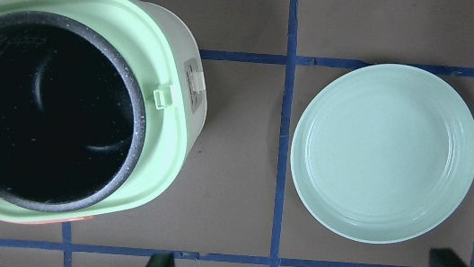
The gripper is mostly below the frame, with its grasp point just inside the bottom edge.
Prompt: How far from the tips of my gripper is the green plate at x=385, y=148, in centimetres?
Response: My estimate: 32.3 cm.

